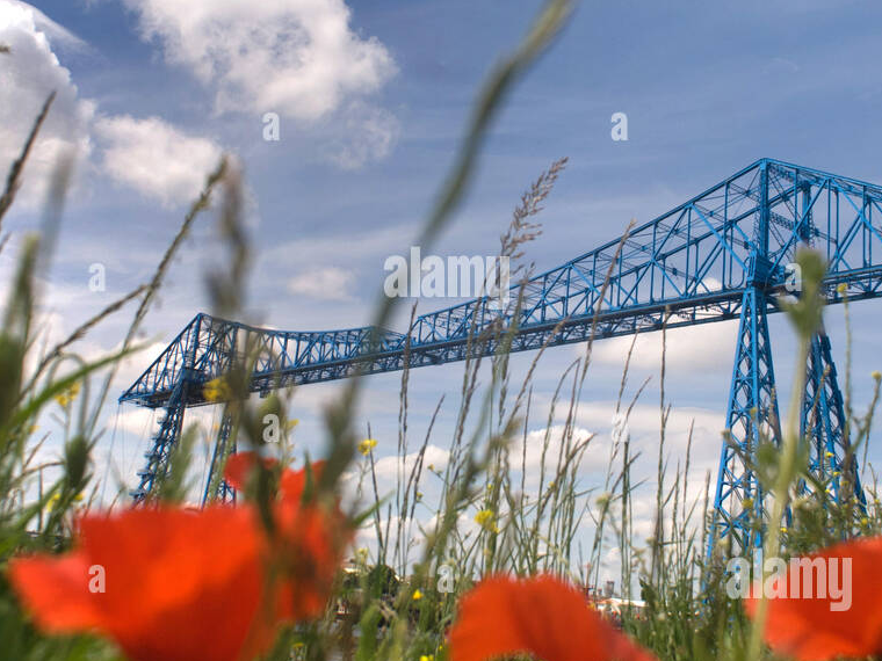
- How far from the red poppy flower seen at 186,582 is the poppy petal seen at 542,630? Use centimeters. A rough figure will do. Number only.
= 11
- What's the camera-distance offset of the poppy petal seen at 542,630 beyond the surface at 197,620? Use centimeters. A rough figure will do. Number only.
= 7
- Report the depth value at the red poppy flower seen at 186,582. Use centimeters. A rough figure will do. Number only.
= 22
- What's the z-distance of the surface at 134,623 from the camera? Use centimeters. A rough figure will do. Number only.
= 22
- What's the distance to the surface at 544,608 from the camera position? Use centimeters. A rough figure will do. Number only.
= 29
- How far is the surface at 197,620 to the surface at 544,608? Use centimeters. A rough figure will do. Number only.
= 10
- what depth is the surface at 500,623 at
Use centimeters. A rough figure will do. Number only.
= 29
